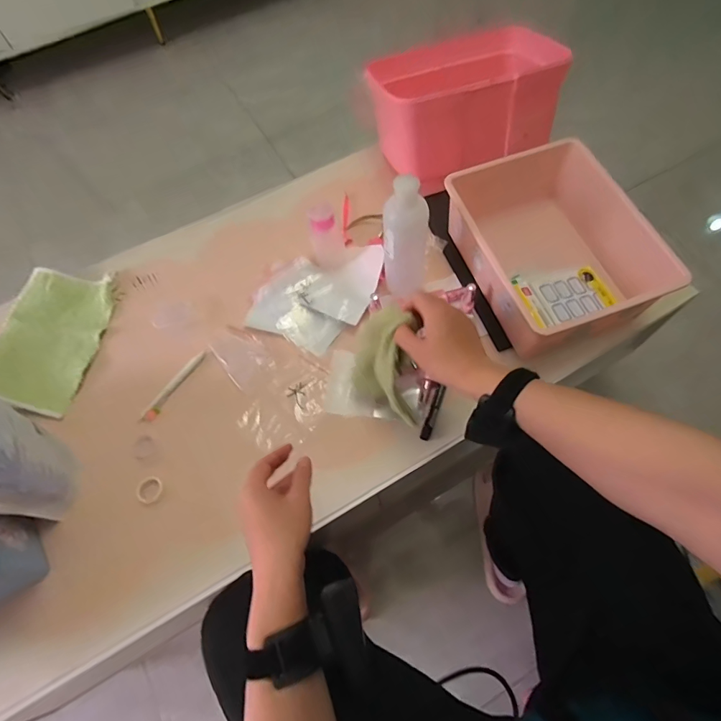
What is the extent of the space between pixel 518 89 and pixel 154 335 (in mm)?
708

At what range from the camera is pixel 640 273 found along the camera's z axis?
1.981 feet

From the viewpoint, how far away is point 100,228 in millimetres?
1490

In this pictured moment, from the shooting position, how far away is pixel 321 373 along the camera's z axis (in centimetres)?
64.9

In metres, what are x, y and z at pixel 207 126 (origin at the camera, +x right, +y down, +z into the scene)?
(-0.550, -0.850, 1.570)

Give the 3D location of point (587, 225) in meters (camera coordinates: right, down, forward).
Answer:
(0.376, -0.221, 0.672)

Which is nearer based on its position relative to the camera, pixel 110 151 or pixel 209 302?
pixel 209 302

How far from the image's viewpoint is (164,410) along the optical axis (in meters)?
0.631

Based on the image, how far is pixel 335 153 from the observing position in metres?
1.362

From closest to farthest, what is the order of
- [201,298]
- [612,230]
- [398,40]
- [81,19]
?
[612,230] < [201,298] < [81,19] < [398,40]

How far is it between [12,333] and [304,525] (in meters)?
0.621

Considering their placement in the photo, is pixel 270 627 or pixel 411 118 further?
pixel 411 118

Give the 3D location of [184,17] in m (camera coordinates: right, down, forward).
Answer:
(-0.692, -1.360, 1.736)

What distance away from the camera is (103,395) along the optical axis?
64.7 cm

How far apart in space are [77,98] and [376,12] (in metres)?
1.363

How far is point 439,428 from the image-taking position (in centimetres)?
59.4

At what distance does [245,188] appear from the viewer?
4.698 feet

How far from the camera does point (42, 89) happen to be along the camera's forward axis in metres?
1.665

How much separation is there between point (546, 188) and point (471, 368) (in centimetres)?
46.1

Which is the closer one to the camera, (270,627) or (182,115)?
(270,627)

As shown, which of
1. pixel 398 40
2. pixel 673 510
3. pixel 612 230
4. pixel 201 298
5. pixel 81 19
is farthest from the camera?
pixel 398 40

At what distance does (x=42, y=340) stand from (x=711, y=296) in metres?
1.758

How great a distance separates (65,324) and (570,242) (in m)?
0.868
